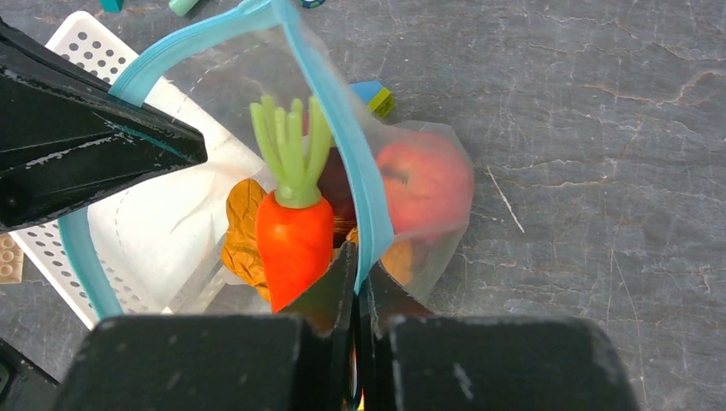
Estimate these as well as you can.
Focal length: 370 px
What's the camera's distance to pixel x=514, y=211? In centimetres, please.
Depth: 34.2 centimetres.
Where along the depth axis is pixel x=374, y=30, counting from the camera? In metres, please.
Roughly 0.394 metres from the viewpoint.
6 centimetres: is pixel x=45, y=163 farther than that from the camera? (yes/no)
Yes
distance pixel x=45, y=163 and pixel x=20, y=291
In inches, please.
About 16.9 inches, straight-line.
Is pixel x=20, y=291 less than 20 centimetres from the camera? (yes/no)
No
